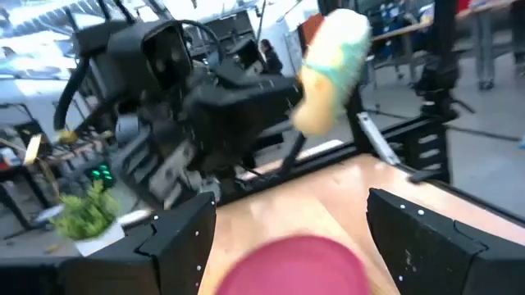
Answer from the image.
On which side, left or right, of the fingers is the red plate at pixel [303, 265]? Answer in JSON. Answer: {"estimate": "right"}
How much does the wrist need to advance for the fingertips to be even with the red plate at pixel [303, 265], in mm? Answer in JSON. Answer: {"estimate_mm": 199}
